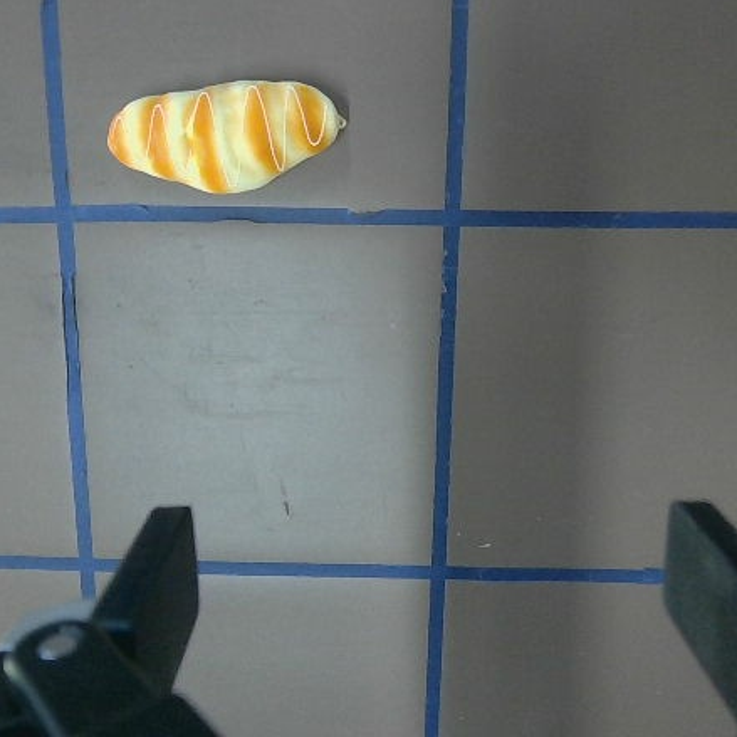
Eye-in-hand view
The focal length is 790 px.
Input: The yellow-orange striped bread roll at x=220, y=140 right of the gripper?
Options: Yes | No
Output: No
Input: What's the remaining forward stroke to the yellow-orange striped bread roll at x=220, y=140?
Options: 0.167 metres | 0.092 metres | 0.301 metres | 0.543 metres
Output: 0.301 metres
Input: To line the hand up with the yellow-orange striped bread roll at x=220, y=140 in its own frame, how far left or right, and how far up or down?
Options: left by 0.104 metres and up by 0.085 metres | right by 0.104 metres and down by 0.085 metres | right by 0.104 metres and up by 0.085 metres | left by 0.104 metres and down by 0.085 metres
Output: left by 0.104 metres and up by 0.085 metres
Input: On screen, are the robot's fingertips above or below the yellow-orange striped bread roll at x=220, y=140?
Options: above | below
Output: below
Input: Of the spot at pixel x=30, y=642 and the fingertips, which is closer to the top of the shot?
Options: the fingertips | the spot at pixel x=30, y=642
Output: the fingertips
